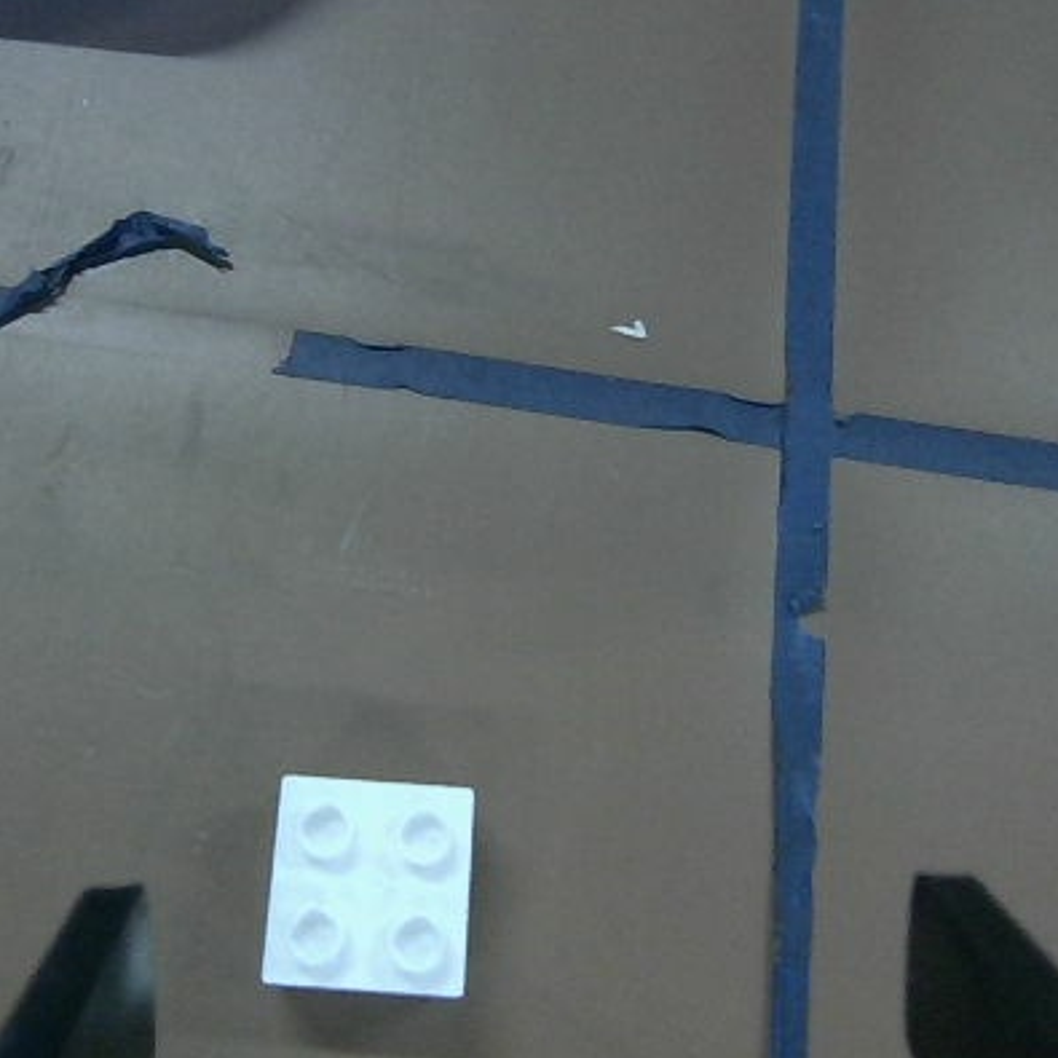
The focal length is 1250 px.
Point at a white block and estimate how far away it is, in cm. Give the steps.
Pixel: (376, 853)
Edge pixels: (363, 989), (377, 783)
Apparent size = √((377 - 363)² + (989 - 783)²) = 206 px
Actual size ≈ 3.1 cm
Distance = focal length × actual size / apparent size = 1250 × 3.1 / 206 = 18.8 cm
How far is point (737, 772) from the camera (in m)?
0.226
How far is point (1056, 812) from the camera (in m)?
0.225
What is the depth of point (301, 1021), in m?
0.210
